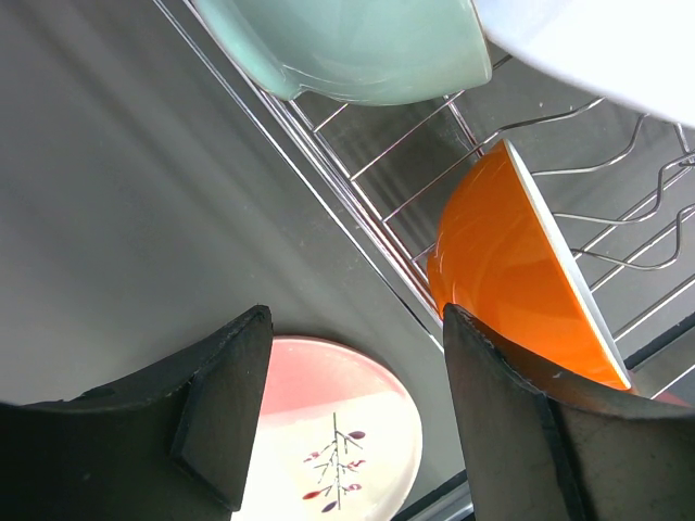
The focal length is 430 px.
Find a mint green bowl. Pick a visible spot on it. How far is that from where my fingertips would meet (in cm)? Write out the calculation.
Where the fingertips would meet: pixel (355, 316), depth ≈ 14.9 cm
Mint green bowl: pixel (355, 51), depth ≈ 10.6 cm
Ahead = object depth − fingertip depth = 10.6 − 14.9 = -4.3 cm
Right of the fingertips ≈ 0.0 cm
Down from the fingertips ≈ -7.2 cm
Distance = √(ahead² + right² + down²) = √((-4.3)² + 0.0² + (-7.2)²) = 8.4 cm
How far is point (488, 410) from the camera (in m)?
0.097
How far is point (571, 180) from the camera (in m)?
0.270
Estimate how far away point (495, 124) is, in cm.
24.5
